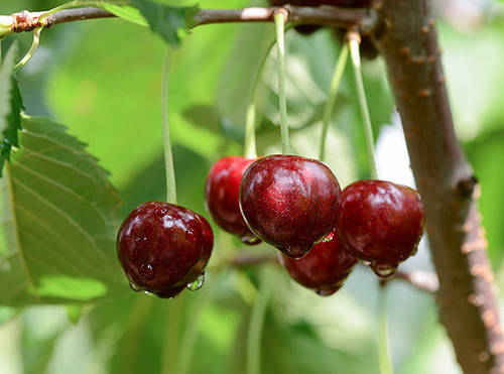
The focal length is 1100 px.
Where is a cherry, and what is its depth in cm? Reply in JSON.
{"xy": [289, 202], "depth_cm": 25.0}
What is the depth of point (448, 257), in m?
0.332
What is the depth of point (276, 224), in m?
0.249
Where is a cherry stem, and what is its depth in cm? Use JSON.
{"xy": [165, 129], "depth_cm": 27.1}
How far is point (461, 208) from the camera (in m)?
0.328
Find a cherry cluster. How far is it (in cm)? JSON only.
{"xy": [315, 218], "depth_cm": 25.0}
